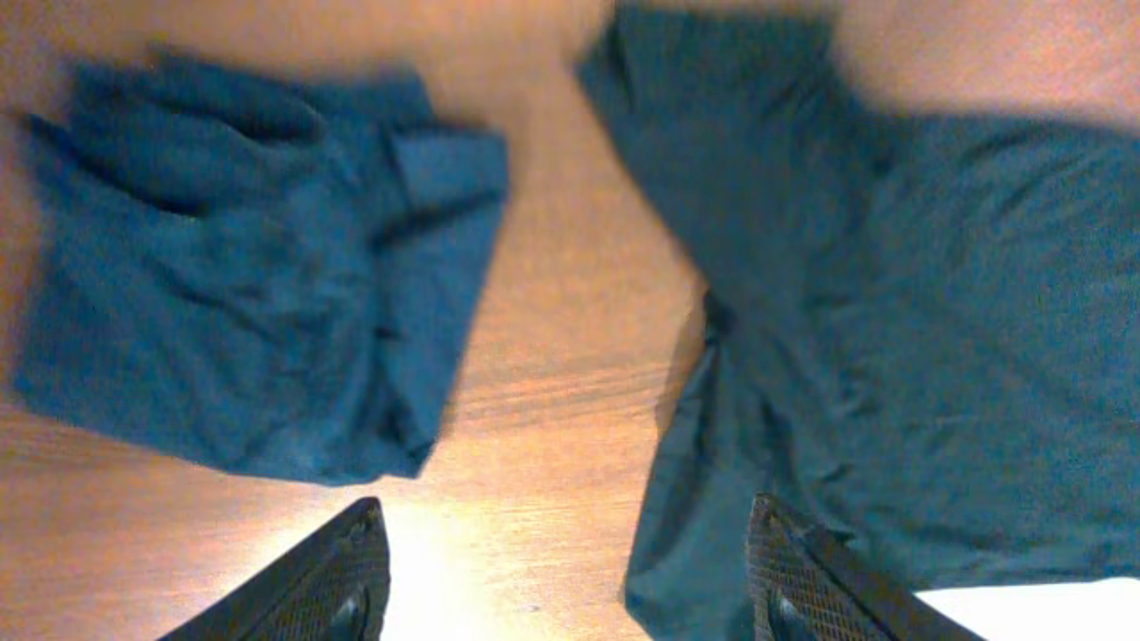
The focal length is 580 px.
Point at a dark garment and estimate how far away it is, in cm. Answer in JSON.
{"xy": [275, 210], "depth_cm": 34.9}
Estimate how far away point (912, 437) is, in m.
0.394
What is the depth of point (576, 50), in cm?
39.2
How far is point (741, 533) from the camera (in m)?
0.400
